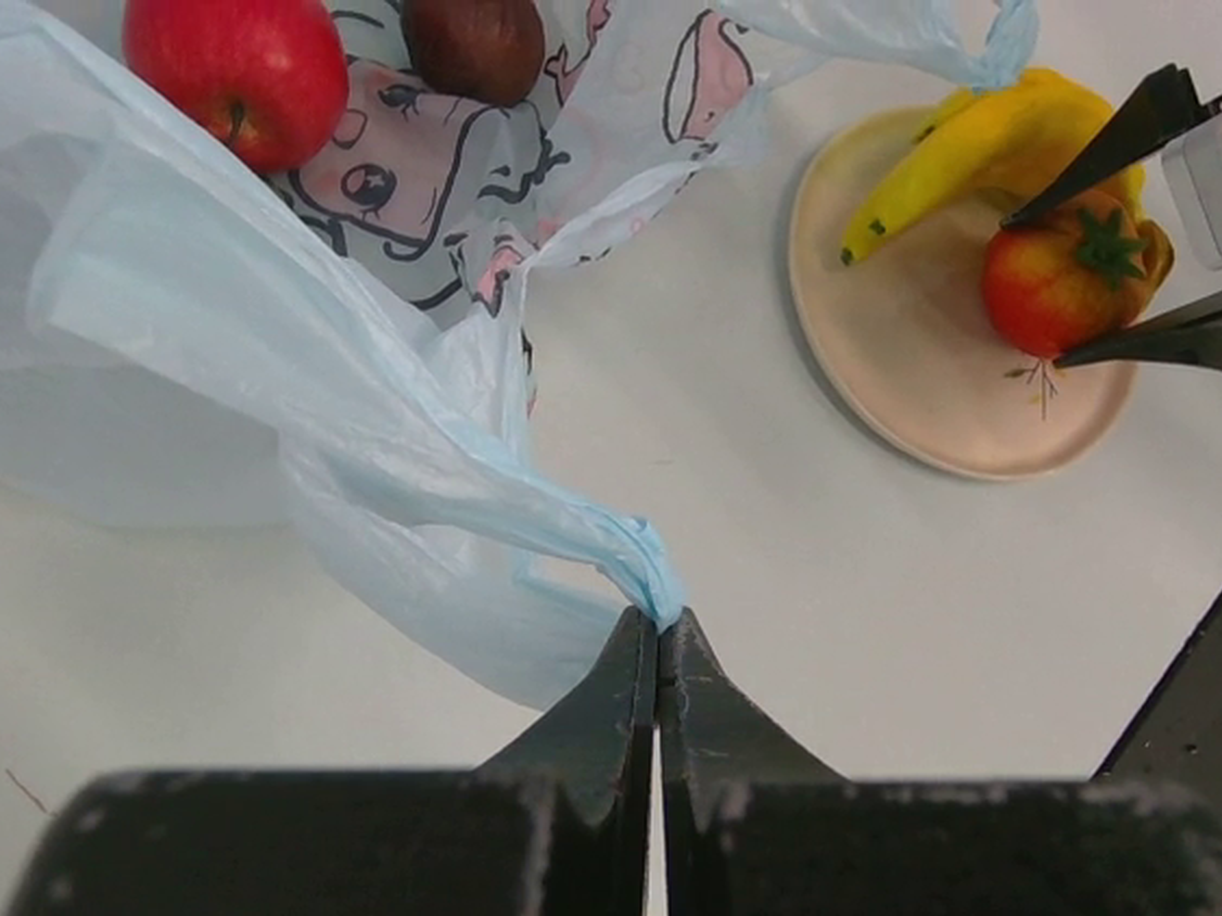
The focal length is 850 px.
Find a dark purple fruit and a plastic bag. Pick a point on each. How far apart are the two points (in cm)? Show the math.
Dark purple fruit: at (476, 40), depth ≈ 36.4 cm
Plastic bag: at (226, 370), depth ≈ 17.5 cm
Difference in the image plane ≈ 17.5 cm
Depth difference = 36.4 - 17.5 = 18.9 cm
Total distance = √(difference in the image plane² + depth difference²) = √(17.5² + 18.9²) = 25.8 cm
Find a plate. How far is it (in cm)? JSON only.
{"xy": [901, 359], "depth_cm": 42.9}
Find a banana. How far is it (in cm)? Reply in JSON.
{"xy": [984, 144], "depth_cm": 39.3}
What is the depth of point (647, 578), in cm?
14.1
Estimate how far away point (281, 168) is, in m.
0.355
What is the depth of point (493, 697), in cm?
34.6
